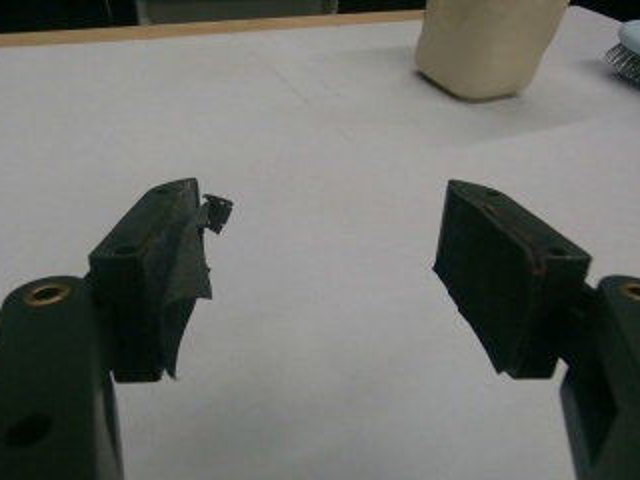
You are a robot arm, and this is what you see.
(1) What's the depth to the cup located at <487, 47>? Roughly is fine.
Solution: approx. 32 cm
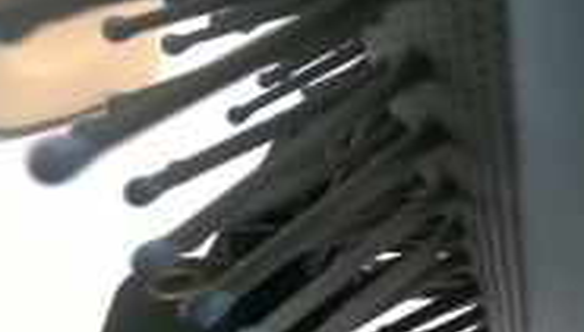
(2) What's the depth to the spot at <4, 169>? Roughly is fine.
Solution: approx. 26 cm
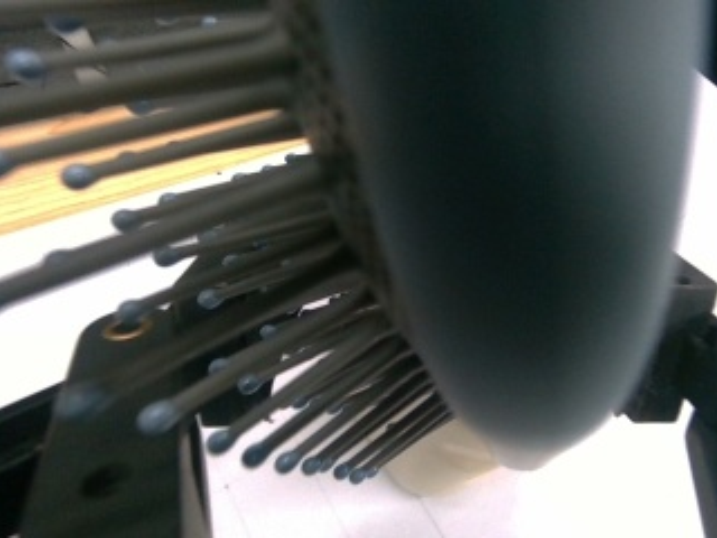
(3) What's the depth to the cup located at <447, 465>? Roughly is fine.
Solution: approx. 14 cm
